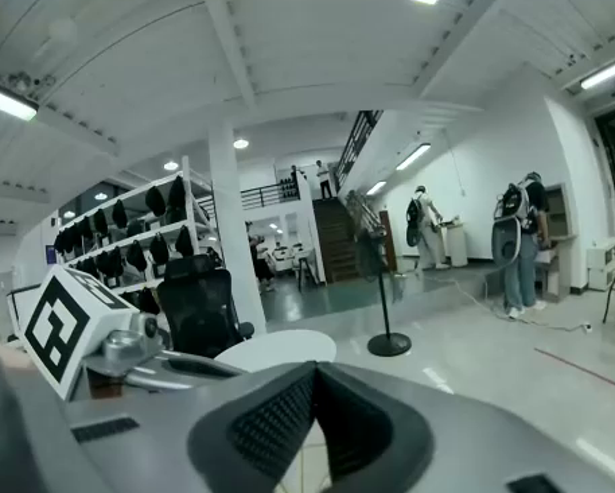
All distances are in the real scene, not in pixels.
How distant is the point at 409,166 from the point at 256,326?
4858 mm

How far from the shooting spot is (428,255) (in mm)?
3441

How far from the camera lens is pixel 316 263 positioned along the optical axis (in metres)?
3.905

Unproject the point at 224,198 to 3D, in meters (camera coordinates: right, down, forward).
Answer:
(-0.877, -0.507, 2.055)

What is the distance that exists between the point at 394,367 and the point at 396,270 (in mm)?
2718

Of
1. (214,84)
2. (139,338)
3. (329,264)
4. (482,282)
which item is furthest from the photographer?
(329,264)

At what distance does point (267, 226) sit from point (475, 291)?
20.089 ft

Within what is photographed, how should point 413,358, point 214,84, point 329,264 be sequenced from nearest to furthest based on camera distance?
1. point 413,358
2. point 214,84
3. point 329,264

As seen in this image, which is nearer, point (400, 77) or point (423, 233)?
point (400, 77)

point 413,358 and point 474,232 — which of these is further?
point 474,232

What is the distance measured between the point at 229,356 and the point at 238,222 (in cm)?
158.1

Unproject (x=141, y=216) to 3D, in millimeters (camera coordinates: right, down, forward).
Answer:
(-1939, -379, 2041)

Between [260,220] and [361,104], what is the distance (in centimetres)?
525.5

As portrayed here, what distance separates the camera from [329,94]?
2.059 m

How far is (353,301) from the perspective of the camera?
7.921ft

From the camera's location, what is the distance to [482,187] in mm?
2585

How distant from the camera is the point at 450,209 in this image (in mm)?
3455

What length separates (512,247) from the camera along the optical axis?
1360mm

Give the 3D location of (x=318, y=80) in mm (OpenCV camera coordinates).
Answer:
(92, -1872, 1950)

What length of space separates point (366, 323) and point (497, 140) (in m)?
3.220

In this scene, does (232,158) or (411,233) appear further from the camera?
(411,233)

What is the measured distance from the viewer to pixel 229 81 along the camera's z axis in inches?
69.01

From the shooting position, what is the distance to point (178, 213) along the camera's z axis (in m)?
1.636
